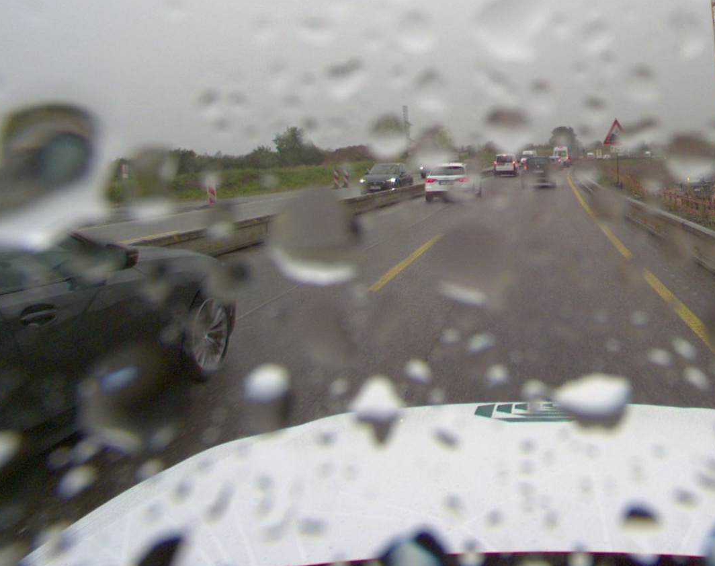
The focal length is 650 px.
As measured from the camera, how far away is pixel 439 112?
72.5 ft

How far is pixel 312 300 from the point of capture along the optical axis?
7704 millimetres

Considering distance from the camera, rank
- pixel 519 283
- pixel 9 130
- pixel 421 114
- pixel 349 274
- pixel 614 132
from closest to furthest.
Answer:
pixel 519 283, pixel 349 274, pixel 9 130, pixel 421 114, pixel 614 132

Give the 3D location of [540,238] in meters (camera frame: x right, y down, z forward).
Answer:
(3.52, -0.76, 12.11)

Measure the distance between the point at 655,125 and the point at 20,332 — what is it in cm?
2505

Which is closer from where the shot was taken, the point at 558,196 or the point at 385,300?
the point at 385,300

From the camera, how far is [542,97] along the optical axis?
25.1 metres

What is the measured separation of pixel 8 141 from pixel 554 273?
13.8 meters

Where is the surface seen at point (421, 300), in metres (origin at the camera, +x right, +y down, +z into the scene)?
(0.74, 0.20, 7.28)

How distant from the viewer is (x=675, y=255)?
9.96 m

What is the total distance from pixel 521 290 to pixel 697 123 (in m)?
20.2

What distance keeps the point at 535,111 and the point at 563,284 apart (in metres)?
25.2

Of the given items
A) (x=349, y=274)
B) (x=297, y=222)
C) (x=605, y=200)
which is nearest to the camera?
(x=349, y=274)

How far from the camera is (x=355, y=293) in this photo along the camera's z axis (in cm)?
805

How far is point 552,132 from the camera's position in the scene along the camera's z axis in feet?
83.0

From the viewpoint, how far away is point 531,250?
10.4 m

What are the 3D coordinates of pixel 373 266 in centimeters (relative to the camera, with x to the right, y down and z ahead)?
(31, -24, 978)

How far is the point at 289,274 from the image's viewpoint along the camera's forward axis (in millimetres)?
9527

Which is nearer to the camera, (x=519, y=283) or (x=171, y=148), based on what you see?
(x=519, y=283)

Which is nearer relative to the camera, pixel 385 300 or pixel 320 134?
pixel 385 300

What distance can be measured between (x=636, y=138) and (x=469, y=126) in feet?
25.3

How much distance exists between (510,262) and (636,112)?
18140 mm

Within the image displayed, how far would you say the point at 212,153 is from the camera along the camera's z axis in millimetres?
27274
